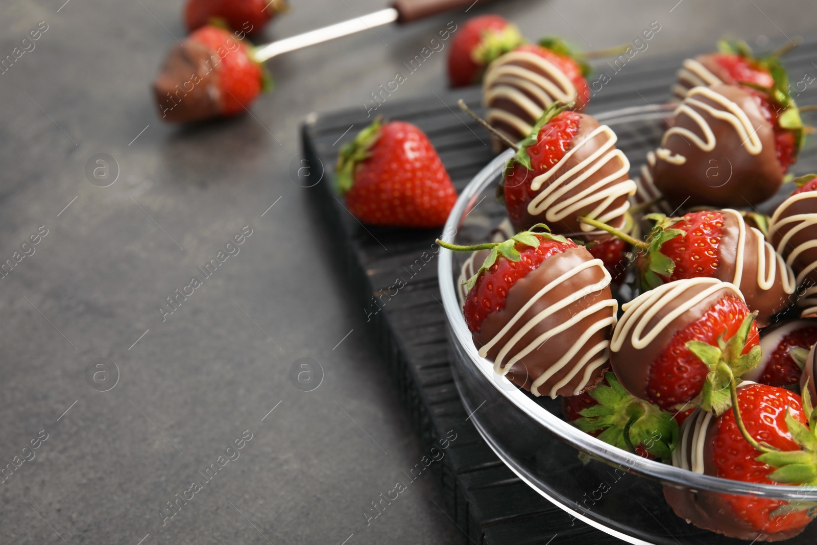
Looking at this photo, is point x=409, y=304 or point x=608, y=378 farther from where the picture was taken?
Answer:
point x=409, y=304
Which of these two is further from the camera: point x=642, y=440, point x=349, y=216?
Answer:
point x=349, y=216
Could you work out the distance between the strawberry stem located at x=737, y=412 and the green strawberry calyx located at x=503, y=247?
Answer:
65 mm
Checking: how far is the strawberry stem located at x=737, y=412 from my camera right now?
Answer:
260 mm
